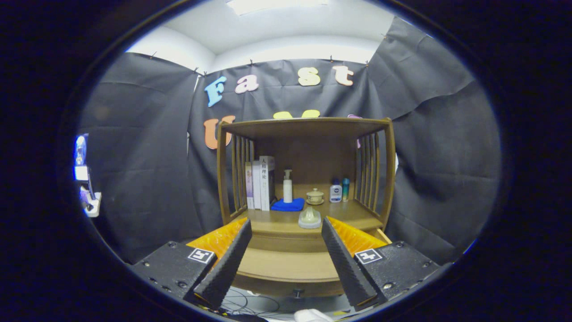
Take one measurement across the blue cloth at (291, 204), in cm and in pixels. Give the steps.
Real size ~ 14.0 cm
Edges: (272, 204), (303, 204)
Size in the image = 303 - 272 = 31 px
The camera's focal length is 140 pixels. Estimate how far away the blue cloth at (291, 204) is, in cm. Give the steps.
Depth = focal length * real size / size in the image = 140 * 14.0 / 31 = 63.2 cm
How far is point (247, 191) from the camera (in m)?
0.606
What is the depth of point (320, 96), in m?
1.034
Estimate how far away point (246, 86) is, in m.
1.056
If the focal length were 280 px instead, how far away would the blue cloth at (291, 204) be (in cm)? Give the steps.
Depth = focal length * real size / size in the image = 280 * 14.0 / 31 = 126.5 cm
